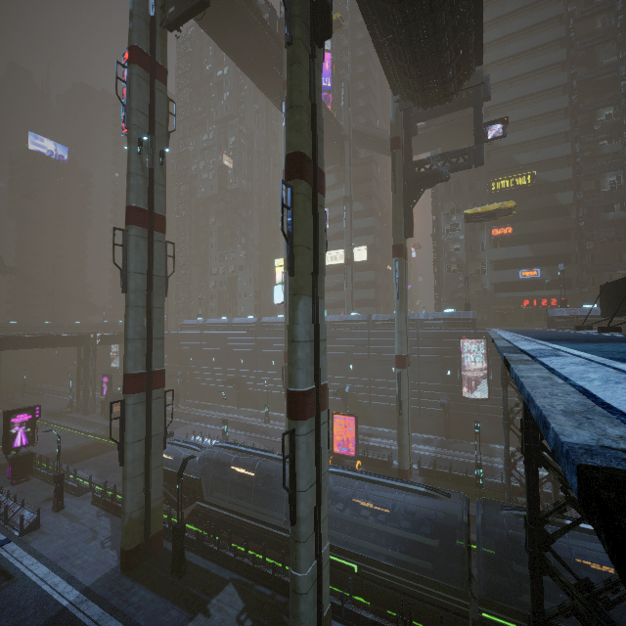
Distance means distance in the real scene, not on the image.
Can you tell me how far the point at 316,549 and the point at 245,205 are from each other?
65.9 metres

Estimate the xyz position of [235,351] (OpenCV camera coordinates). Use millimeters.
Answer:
(-12422, 6172, 50000)

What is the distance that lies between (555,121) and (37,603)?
62.2m

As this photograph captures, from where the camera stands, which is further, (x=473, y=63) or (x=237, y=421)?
(x=237, y=421)

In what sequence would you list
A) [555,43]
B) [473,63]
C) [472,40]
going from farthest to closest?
[555,43]
[473,63]
[472,40]

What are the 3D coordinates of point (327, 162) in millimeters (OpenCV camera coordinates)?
(2433, -25753, 53688)

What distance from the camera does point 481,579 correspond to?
12.4m

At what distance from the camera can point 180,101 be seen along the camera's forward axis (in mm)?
76375

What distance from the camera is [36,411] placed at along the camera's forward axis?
26797mm

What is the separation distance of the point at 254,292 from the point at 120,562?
5407 centimetres

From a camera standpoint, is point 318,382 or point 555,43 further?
point 555,43

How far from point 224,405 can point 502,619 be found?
44.6 meters

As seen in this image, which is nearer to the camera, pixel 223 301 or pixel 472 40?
pixel 472 40

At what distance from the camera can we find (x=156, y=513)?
1752cm

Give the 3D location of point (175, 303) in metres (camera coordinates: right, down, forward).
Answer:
(-34.47, -2.33, 78.50)

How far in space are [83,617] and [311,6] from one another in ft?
91.3

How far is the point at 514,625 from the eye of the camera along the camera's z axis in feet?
37.9

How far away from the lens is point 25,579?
1578cm

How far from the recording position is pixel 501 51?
42.1m

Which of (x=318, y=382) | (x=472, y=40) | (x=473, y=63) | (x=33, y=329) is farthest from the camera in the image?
(x=33, y=329)

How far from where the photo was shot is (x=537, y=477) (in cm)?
911

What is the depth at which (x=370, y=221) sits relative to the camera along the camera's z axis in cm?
5216

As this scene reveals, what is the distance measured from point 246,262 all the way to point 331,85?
1446 inches
